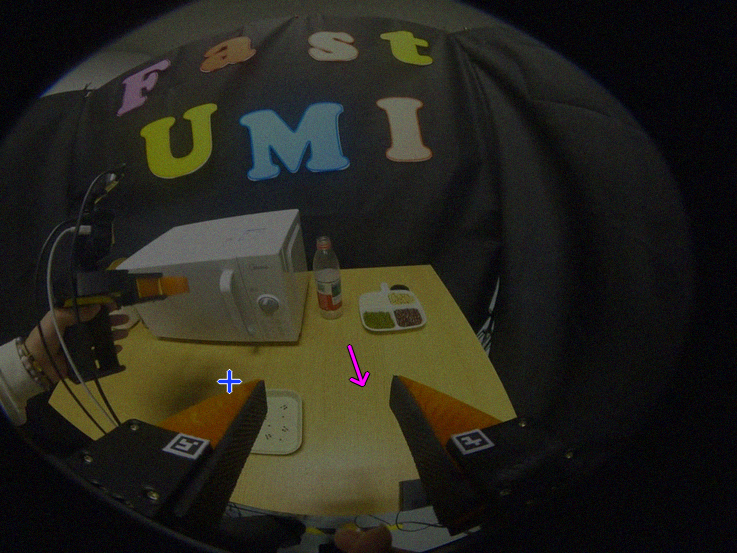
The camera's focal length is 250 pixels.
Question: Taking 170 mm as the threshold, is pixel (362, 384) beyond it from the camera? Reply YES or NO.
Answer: YES

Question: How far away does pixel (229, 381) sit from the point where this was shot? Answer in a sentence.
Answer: Pixel (229, 381) has a depth from the camera of 399 mm.

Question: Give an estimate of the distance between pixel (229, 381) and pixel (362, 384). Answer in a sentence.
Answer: The distance of pixel (229, 381) from pixel (362, 384) is about 272 mm.

